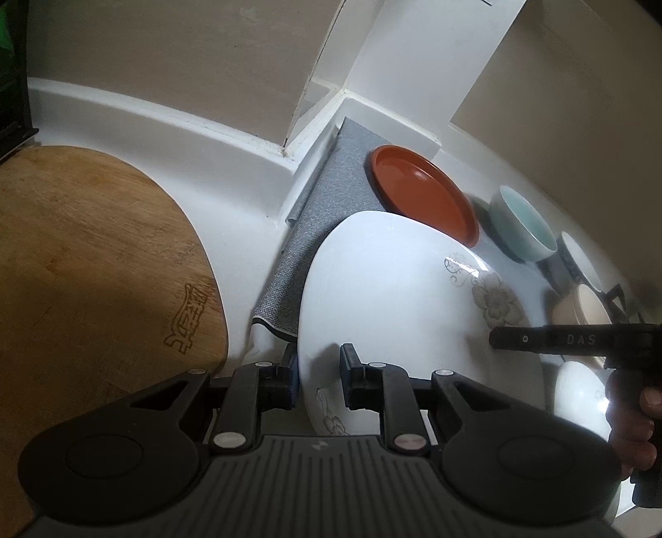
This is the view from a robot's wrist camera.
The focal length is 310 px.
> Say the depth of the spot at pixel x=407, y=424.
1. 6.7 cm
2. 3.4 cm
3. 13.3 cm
1.
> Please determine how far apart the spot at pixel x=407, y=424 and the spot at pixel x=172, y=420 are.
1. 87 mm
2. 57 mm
2.
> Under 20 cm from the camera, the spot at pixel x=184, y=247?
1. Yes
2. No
1.
